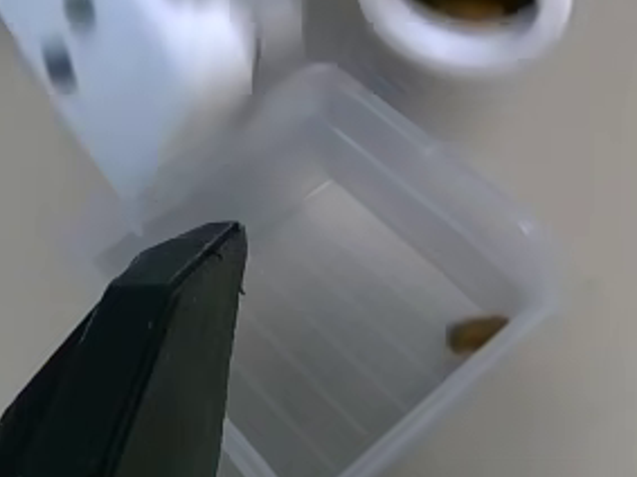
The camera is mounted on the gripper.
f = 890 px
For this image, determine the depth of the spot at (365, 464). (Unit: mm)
Approx. 261 millimetres.
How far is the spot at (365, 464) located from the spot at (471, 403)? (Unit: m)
Approx. 0.039 metres.
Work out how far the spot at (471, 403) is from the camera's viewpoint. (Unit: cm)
Approx. 27.4 centimetres.
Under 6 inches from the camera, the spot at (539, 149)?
No.
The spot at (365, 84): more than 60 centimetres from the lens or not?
No.
